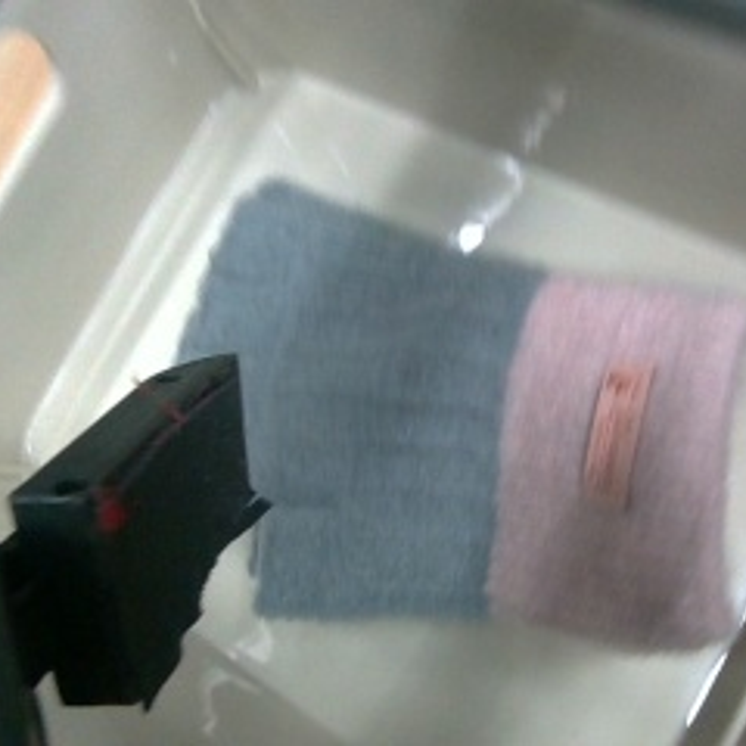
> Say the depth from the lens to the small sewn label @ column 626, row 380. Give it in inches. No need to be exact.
About 6 in.
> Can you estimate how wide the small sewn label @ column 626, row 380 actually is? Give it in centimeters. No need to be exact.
About 1 cm.
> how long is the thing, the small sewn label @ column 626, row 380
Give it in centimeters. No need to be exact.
About 3 cm.
